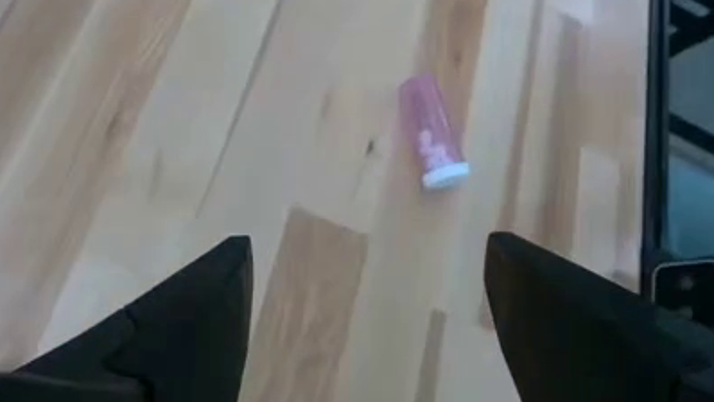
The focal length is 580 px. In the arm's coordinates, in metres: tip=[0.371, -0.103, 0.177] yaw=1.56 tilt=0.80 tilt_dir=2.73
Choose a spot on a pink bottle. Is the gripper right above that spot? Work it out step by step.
Pink bottle: pixel (420, 94)
Spot straight below the gripper: (194, 337)
Offset right in the image ≈ 0.123 m
Offset up in the image ≈ 0.144 m
Image right, in the arm's axes = (cos(yaw), sin(yaw)) = (cos(1.56), sin(1.56)) = (0.011, 1.000)
Image up, in the arm's axes = (-sin(yaw), cos(yaw)) = (-1.000, 0.011)
Move = offset right · image right + offset up · image up = 0.123 · (0.011, 1.000) + 0.144 · (-1.000, 0.011) = (-0.143, 0.125) m
New position = tip + move = (0.371, -0.103) + (-0.143, 0.125) = (0.228, 0.022) m
Length of the move = √((-0.143)² + 0.125²) = 0.190 m
Lined up (within 0.02 m)? 0.190 ≥ 0.02, so no
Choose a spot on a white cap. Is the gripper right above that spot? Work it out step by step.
White cap: pixel (444, 178)
Spot straight below the gripper: (194, 337)
Offset right in the image ≈ 0.126 m
Offset up in the image ≈ 0.086 m
Image right, in the arm's axes = (cos(yaw), sin(yaw)) = (cos(1.56), sin(1.56)) = (0.011, 1.000)
Image up, in the arm's axes = (-sin(yaw), cos(yaw)) = (-1.000, 0.011)
Move = offset right · image right + offset up · image up = 0.126 · (0.011, 1.000) + 0.086 · (-1.000, 0.011) = (-0.085, 0.127) m
New position = tip + move = (0.371, -0.103) + (-0.085, 0.127) = (0.286, 0.024) m
Length of the move = √((-0.085)² + 0.127²) = 0.153 m
Lined up (within 0.02 m)? 0.153 ≥ 0.02, so no
